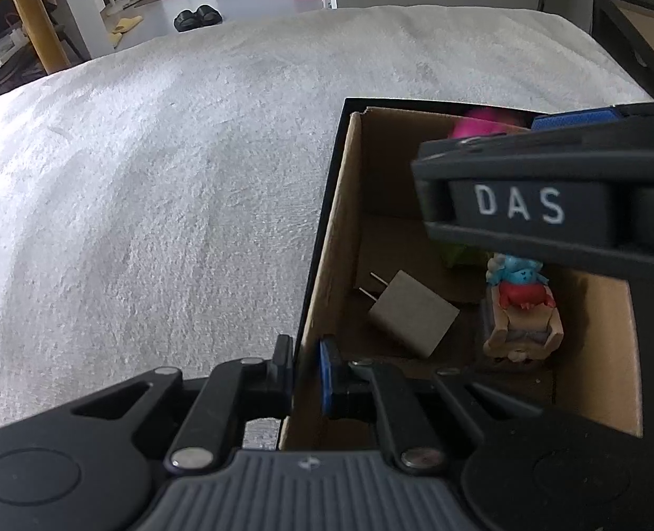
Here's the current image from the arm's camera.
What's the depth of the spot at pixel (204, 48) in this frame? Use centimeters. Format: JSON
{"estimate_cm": 48.3}
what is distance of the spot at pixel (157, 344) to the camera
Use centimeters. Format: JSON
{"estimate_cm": 22.9}
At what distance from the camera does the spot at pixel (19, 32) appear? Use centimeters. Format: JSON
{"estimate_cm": 85.0}
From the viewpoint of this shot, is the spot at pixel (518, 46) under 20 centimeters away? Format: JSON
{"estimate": false}
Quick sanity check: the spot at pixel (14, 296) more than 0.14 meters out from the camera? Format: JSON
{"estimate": true}
